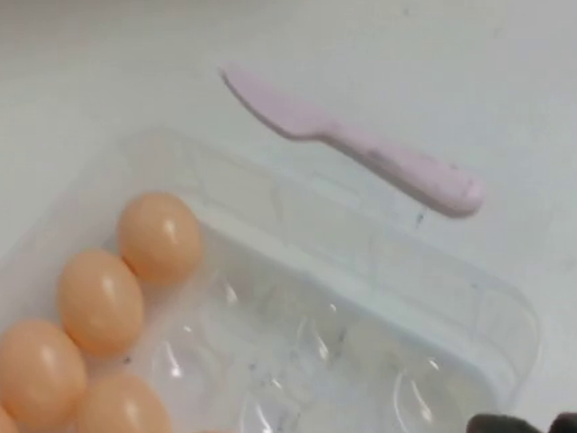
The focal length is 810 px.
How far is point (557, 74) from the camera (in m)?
0.465
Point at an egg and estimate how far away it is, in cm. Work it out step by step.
Position in the image: (99, 300)
Edges: (58, 303), (143, 303)
Span in the image = 143 - 58 = 85 px
Physical span: about 4.3 cm
Distance = focal length * physical span / span in the image = 810 * 4.3 / 85 = 41.0 cm
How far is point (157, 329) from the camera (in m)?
0.429
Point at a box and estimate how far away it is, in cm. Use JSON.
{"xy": [496, 327], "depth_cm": 39.6}
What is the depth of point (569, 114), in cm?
45.0
